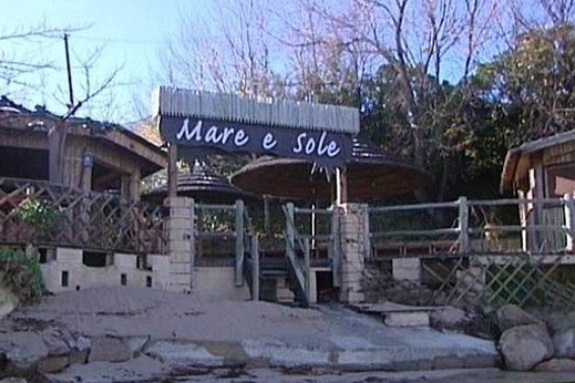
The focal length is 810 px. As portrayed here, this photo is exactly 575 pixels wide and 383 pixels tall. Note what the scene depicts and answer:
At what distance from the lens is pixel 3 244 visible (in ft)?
37.1

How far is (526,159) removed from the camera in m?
17.5

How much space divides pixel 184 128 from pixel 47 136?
11.5 ft

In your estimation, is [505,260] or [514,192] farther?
[514,192]

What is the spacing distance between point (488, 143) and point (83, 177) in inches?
519

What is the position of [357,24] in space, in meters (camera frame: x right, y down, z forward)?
(2.24, -5.36, 25.92)

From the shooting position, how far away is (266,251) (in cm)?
1731

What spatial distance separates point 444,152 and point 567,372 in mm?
12352

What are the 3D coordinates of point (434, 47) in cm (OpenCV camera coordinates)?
(477, -468, 2606)

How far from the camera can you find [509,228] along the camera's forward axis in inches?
567

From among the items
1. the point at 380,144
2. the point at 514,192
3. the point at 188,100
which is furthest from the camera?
the point at 380,144

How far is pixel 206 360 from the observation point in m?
11.0

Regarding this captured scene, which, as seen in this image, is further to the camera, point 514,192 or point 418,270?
point 514,192

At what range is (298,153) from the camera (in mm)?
14508

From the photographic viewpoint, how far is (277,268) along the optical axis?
1461 cm

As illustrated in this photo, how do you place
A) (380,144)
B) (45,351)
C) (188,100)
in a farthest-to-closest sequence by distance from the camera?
(380,144) > (188,100) > (45,351)

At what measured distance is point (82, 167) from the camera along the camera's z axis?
51.5 ft

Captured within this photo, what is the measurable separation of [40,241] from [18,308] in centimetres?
106

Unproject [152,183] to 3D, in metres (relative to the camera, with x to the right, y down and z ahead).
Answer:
(-5.24, -0.32, 31.40)

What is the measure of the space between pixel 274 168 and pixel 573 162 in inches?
242

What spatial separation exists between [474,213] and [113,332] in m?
12.4

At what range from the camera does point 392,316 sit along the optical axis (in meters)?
13.1
